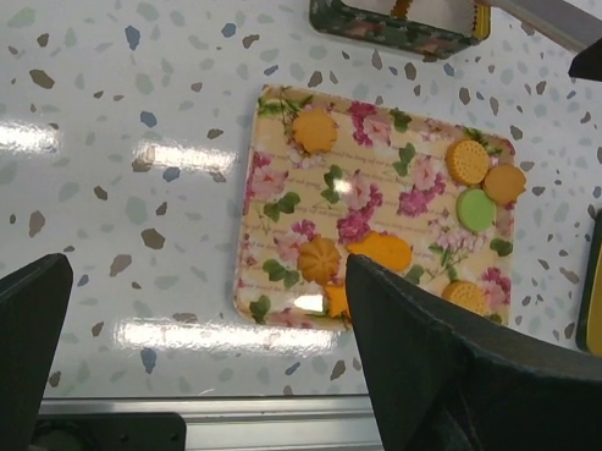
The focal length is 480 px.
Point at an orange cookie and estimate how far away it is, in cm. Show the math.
Pixel: (467, 158)
Edge pixels: (467, 139), (467, 185)
Apparent span = 185 - 139 = 46 px
Actual span: about 4.7 cm
Distance from the camera = focal length * actual span / apparent span = 480 * 4.7 / 46 = 49.0 cm
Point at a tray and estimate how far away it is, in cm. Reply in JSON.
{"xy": [384, 180], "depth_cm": 46.5}
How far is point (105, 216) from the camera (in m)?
0.393
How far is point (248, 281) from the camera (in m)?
0.420
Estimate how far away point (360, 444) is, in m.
0.436
